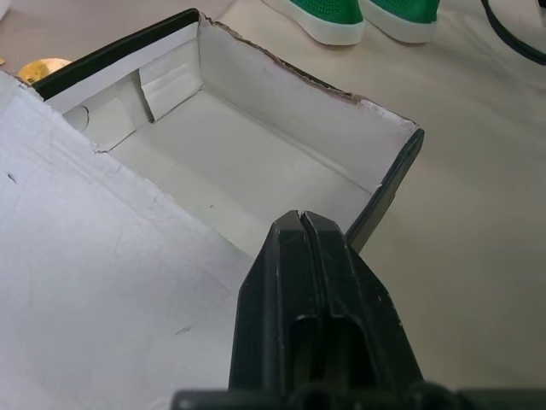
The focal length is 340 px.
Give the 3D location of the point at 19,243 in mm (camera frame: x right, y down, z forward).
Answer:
(-82, 12, 107)

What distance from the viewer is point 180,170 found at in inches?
6.62

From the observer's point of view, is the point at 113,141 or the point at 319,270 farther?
the point at 113,141

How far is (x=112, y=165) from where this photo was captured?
103mm

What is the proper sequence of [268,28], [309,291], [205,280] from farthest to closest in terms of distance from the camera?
[268,28]
[205,280]
[309,291]

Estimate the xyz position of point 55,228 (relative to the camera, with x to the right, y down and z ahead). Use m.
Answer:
(-0.069, 0.007, 0.105)

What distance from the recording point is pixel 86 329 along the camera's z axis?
9.9cm

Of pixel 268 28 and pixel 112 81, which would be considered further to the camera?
pixel 268 28

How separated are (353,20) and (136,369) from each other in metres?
0.259

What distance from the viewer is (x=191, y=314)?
0.303 ft

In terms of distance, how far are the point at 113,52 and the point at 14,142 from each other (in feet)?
0.168

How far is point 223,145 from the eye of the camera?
177 millimetres

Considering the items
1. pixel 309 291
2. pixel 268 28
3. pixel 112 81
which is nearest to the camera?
pixel 309 291

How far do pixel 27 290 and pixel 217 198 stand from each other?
0.083 meters

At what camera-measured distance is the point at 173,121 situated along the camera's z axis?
0.595ft

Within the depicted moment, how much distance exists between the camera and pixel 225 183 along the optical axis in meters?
0.166

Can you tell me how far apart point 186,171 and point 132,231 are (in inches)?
2.88

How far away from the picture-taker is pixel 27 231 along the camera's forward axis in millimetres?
107

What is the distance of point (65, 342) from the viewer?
3.91 inches

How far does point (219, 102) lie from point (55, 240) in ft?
0.385

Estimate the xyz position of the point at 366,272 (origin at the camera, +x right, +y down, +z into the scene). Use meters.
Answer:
(0.019, 0.013, 0.068)

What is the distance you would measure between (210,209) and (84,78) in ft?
0.241
